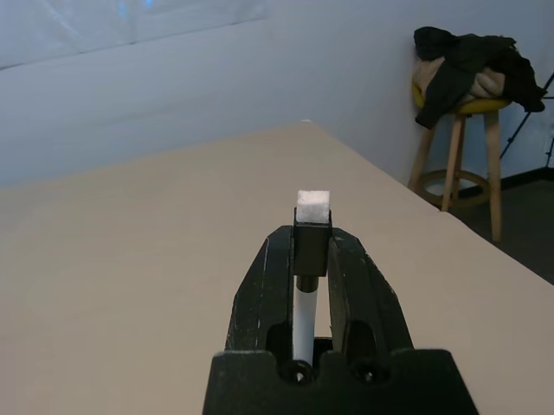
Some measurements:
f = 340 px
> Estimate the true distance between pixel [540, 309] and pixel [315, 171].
0.429 meters.
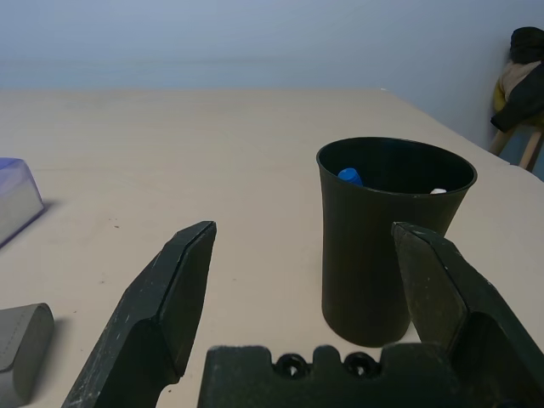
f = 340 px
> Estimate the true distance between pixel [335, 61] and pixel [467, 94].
0.582 meters.
